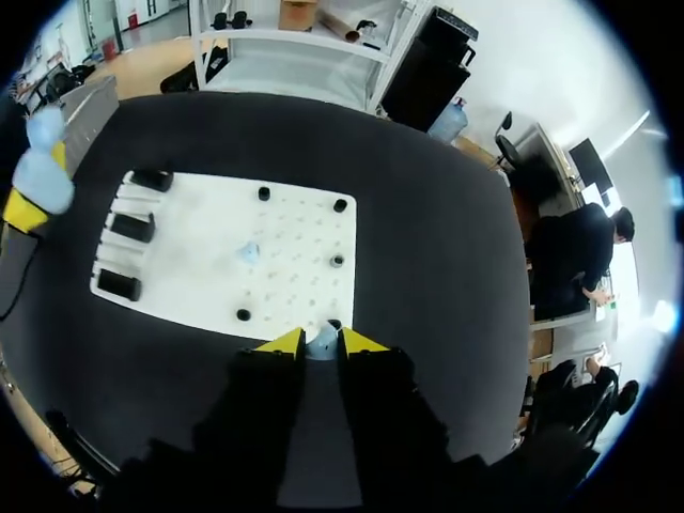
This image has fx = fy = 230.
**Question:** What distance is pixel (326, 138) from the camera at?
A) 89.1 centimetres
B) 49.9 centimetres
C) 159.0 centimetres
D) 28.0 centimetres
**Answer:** D

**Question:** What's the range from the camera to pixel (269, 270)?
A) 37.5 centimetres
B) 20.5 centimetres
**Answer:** B

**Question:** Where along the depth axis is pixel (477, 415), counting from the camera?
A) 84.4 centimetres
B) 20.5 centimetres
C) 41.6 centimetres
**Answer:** B

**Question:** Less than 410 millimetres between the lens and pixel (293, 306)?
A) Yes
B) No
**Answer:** A

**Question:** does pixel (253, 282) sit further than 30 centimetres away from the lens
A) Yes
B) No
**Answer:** B

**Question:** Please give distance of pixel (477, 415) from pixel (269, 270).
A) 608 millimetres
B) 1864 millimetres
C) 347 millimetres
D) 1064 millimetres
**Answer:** C

